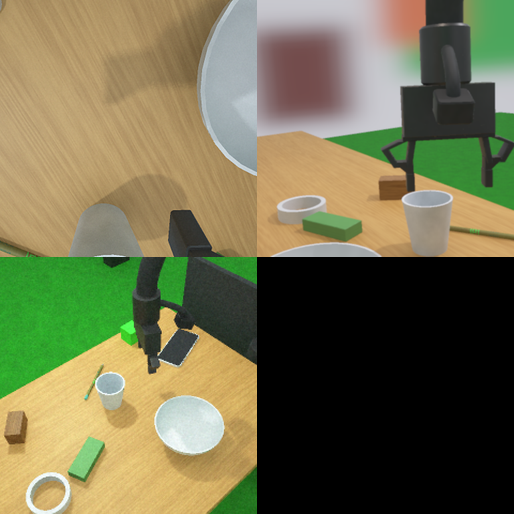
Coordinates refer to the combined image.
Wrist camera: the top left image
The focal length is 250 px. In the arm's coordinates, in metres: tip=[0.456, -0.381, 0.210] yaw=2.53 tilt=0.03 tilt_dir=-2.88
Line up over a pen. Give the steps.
Pen: pixel (9, 248)
Where the gripper would land: (84, 137)
Error right in the image: about -0.084 m
Error up in the image: about -0.120 m
Image right, in the arm's axes = (cos(yaw), sin(yaw)) = (cos(2.53), sin(2.53)) = (-0.819, 0.574)
Image up, in the arm's axes = (-sin(yaw), cos(yaw)) = (-0.574, -0.819)
Move = error right * image right + error up * image up = -0.084 * (-0.819, 0.574) + (-0.120) * (-0.574, -0.819) = (0.138, 0.050) m
Target = tip + move = (0.456, -0.381) + (0.138, 0.050) = (0.594, -0.331) m
Distance to move = sqrt(0.138^2 + 0.050^2) = 0.147 m
Lined up already (within 0.02 m)? 0.147 >= 0.02, so no
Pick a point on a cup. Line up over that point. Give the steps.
Cup: pixel (104, 234)
Where the gripper would land: (84, 137)
Error right in the image: about 0.014 m
Error up in the image: about -0.066 m
Image right, in the arm's axes = (cos(yaw), sin(yaw)) = (cos(2.53), sin(2.53)) = (-0.819, 0.574)
Image up, in the arm's axes = (-sin(yaw), cos(yaw)) = (-0.574, -0.819)
Move = error right * image right + error up * image up = 0.014 * (-0.819, 0.574) + (-0.066) * (-0.574, -0.819) = (0.026, 0.062) m
Target = tip + move = (0.456, -0.381) + (0.026, 0.062) = (0.482, -0.319) m
Distance to move = sqrt(0.026^2 + 0.062^2) = 0.067 m
Lined up already (within 0.02 m)? 0.067 >= 0.02, so no
